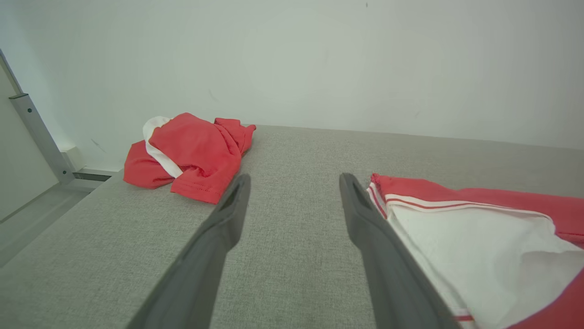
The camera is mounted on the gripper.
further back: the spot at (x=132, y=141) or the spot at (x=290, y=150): The spot at (x=132, y=141)
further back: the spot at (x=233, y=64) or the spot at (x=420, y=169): The spot at (x=233, y=64)
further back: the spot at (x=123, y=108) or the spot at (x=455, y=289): The spot at (x=123, y=108)
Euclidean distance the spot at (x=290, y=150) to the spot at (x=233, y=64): 366 mm
